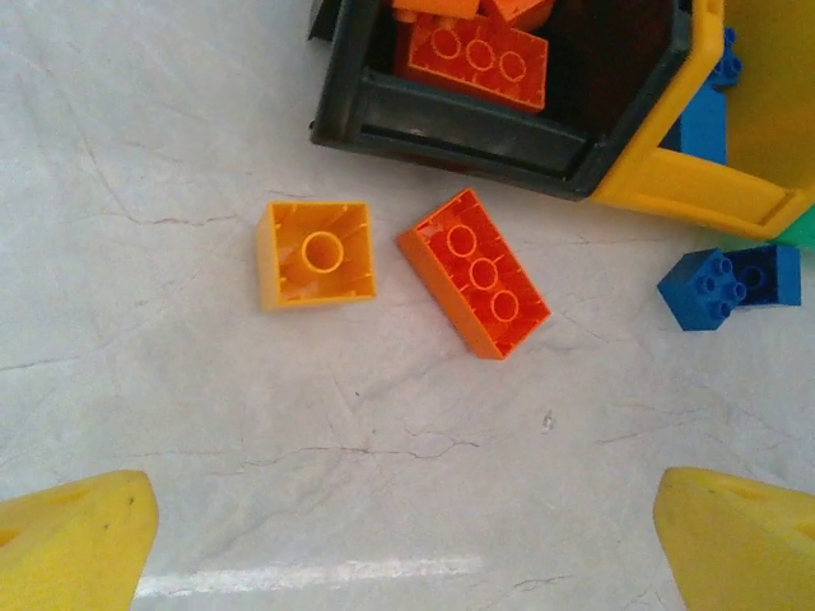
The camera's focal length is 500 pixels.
**Which side of the fingers is the orange-red lego at (475, 290) on, and how far over? Use meters. Number only. Positive means right.**
+0.030

**With depth held fixed, what translation aligns the gripper with the small orange square lego at (315, 255)? Use meters. Number only. Use signs: + is right and down.**
[-0.028, -0.016]

**how far do I still have to push forward to be even with the small orange square lego at (315, 255)
Use meters. Number only.**
0.085

